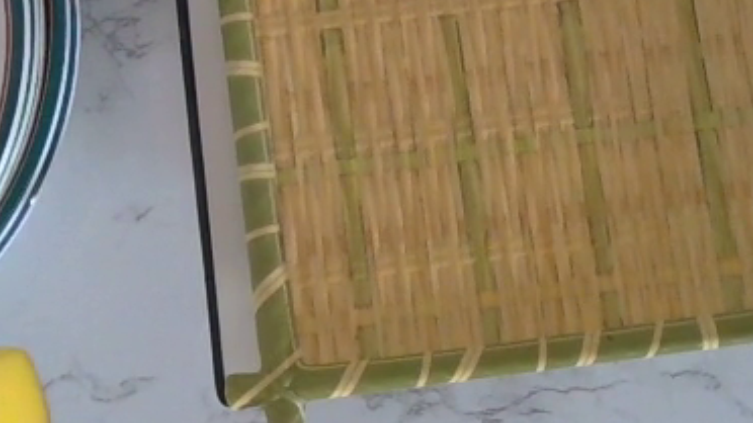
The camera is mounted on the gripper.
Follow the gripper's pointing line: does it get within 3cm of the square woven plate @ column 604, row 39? No.
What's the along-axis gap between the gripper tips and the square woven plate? Approximately 14.7cm.
